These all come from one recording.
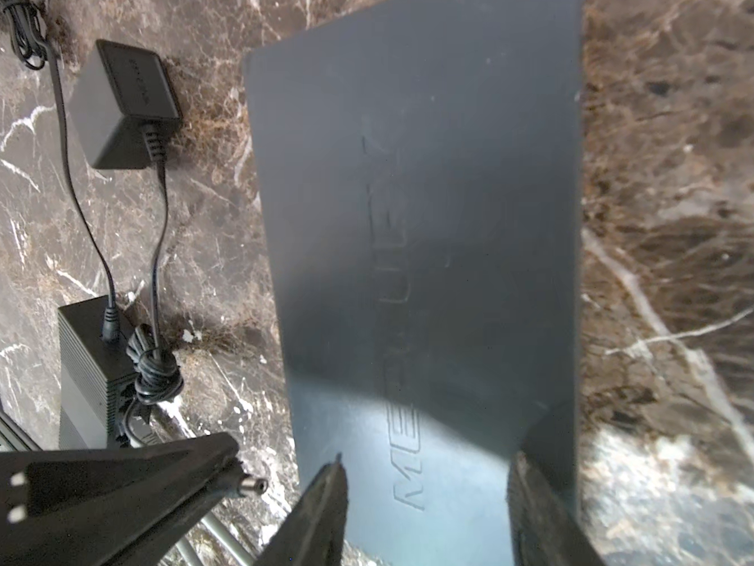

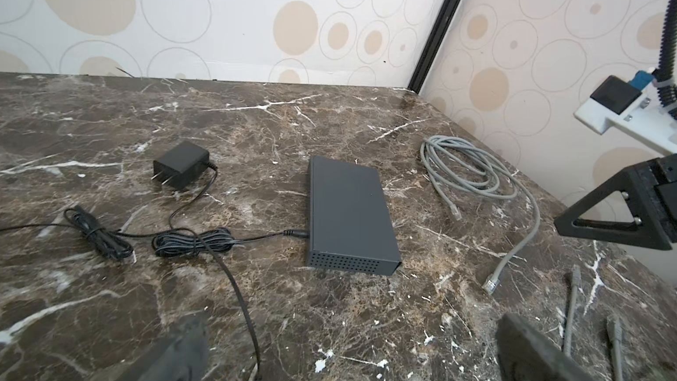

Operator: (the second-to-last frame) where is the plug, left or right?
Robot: Left
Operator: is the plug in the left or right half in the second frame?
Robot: Left
